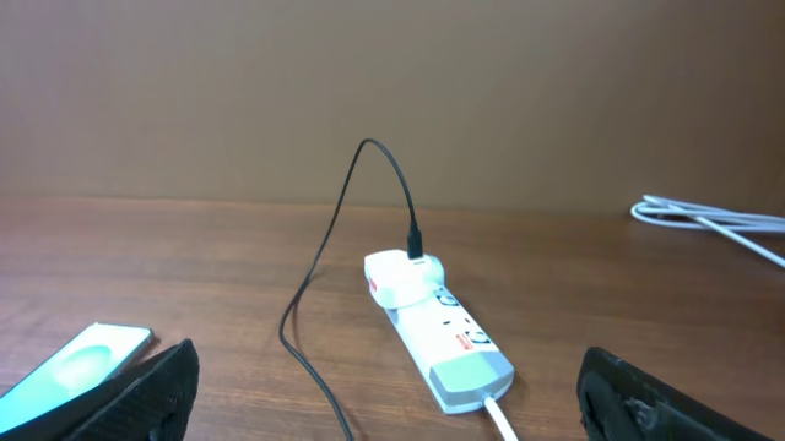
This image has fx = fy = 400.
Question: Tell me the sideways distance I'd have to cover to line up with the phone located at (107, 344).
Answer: left: 25.1cm

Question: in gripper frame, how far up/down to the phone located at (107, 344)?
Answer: down: 17.5cm

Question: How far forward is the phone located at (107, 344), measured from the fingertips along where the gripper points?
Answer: 19.8cm

